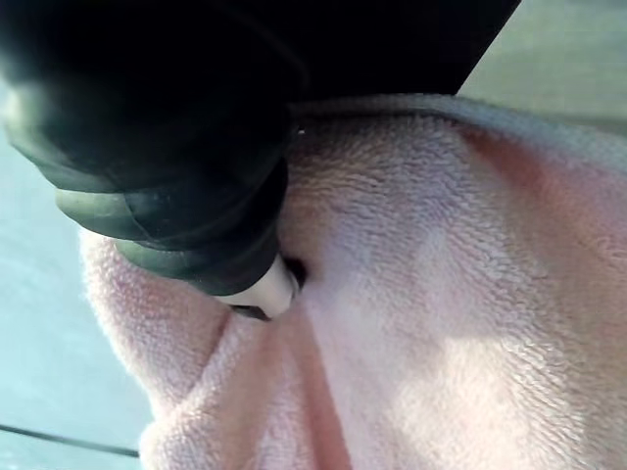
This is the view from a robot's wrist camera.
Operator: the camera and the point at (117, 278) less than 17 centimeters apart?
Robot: yes
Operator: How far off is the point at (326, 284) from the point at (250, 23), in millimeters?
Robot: 75 millimeters
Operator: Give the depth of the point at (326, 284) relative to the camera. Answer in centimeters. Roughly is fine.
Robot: 10 centimeters
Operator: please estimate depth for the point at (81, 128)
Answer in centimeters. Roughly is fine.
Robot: 4 centimeters
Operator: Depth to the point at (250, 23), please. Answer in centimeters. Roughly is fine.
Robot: 4 centimeters
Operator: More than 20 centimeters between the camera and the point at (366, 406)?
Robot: no
